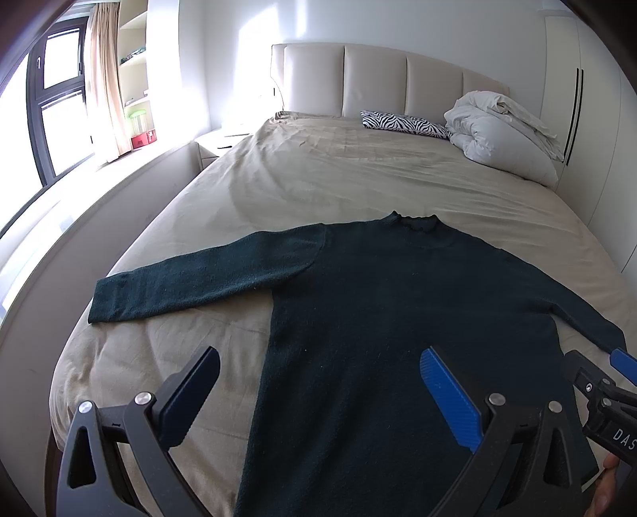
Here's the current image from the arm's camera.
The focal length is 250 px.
(1) Camera-to-pixel (247, 408) range (inches)? Roughly is fine. Reply in plain English.
Solution: The camera sees pixel (247, 408) at a depth of 9 in.
(2) Camera-to-pixel (265, 392) range (inches)? Roughly is fine. Reply in plain English.
Solution: The camera sees pixel (265, 392) at a depth of 9 in.
(3) Camera-to-pixel (477, 273) range (inches)? Roughly is fine. Reply in plain English.
Solution: The camera sees pixel (477, 273) at a depth of 14 in.
(4) Camera-to-pixel (232, 296) range (inches)? Roughly is fine. Reply in plain English.
Solution: The camera sees pixel (232, 296) at a depth of 13 in.
(5) Camera-to-pixel (463, 380) range (inches)? Roughly is fine. Reply in plain English.
Solution: The camera sees pixel (463, 380) at a depth of 3 in.
(6) Camera-to-pixel (309, 245) range (inches)? Roughly is fine. Reply in plain English.
Solution: The camera sees pixel (309, 245) at a depth of 16 in.
(7) What's the z-distance of pixel (411, 304) from the camera (inches)? Roughly is fine. Reply in plain English.
Solution: Pixel (411, 304) is at a depth of 13 in.
(8) Tell me how far it is between pixel (463, 380) and pixel (411, 304). In inches, please. Roughly is fine. Reply in plain English.
Solution: As the crow flies, pixel (463, 380) to pixel (411, 304) is 10 in.
